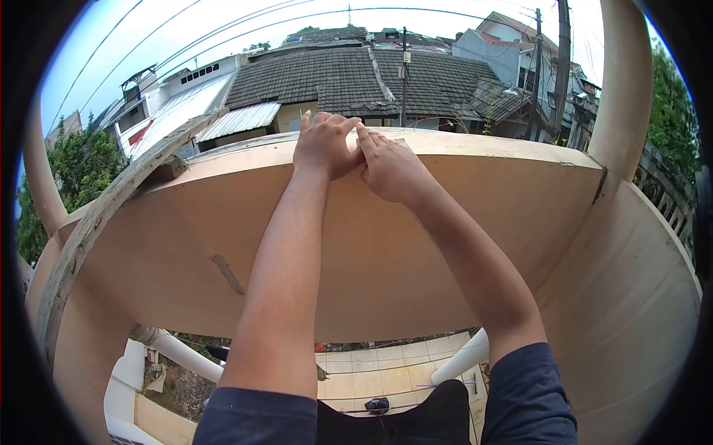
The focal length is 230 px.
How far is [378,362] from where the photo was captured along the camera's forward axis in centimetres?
308.9

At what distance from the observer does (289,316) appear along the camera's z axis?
174mm

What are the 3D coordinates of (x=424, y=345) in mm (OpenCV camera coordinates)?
(999, 2011, 3252)

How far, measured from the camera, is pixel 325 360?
3.05 metres

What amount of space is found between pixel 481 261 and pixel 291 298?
8.61 inches

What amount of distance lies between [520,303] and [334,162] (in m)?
0.34

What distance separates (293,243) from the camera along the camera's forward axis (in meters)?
0.23

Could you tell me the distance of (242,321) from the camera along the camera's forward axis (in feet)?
0.53

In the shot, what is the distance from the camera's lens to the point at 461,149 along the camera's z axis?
16.43 inches

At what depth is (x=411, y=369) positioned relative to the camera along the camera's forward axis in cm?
276.7

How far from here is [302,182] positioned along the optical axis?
0.31 metres

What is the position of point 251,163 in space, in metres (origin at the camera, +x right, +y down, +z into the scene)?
(-0.211, -0.113, 0.382)

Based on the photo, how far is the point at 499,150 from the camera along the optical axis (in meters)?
0.42

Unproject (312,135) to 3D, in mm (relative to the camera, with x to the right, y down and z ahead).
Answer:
(-87, -146, 355)

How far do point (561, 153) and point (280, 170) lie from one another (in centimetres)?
78.1
